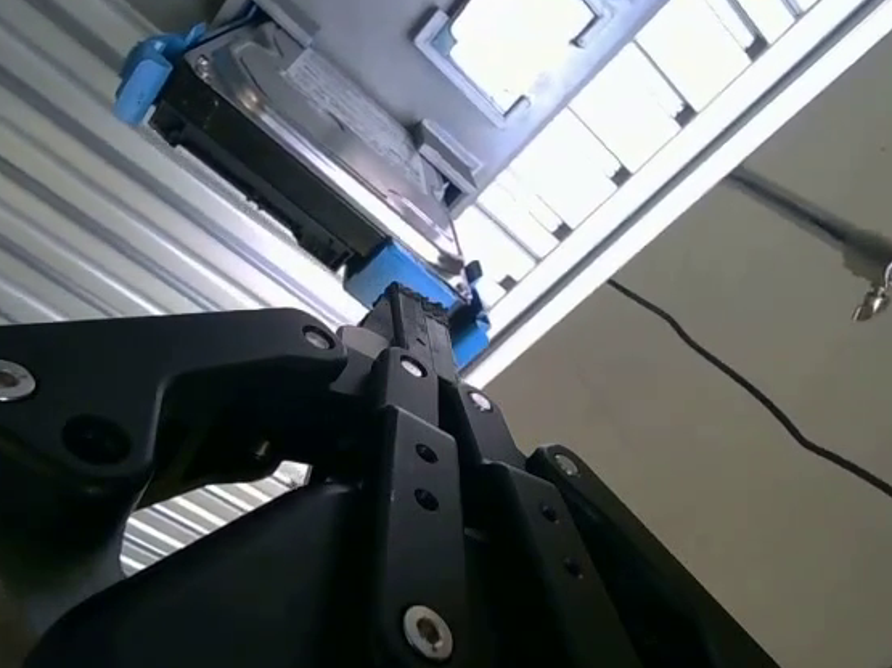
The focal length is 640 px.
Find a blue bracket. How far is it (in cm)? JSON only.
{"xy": [147, 68], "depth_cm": 14.8}
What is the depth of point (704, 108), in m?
0.305
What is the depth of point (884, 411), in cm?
110.7
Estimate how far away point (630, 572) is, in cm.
9.7
